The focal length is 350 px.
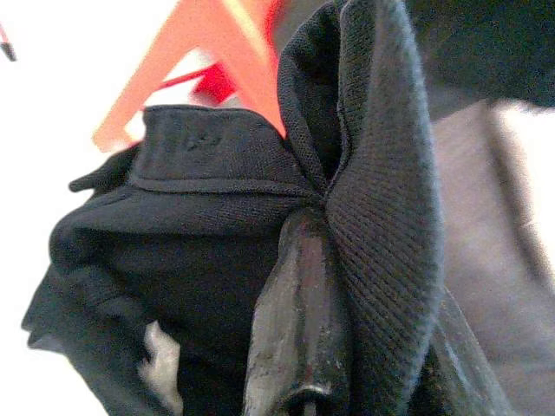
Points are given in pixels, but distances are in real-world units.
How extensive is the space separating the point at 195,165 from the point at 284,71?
4.0 cm

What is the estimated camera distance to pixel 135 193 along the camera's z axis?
117mm

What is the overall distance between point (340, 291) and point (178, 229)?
5.9 centimetres

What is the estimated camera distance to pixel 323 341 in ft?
0.18

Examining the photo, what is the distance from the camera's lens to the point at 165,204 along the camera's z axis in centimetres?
10.9

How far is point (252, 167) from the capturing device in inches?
4.08

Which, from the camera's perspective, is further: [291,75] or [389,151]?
[291,75]

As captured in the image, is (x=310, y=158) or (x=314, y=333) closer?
(x=314, y=333)

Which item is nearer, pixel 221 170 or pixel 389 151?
pixel 389 151

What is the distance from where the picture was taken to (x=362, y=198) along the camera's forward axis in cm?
6.7

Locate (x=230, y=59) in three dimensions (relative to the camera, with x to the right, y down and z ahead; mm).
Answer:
(-58, -179, 431)

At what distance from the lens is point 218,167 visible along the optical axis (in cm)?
10.8

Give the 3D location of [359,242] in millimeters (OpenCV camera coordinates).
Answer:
(15, 7, 64)

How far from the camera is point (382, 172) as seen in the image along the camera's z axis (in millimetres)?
62

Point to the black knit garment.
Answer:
[373,173]

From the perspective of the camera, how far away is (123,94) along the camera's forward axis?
580 millimetres
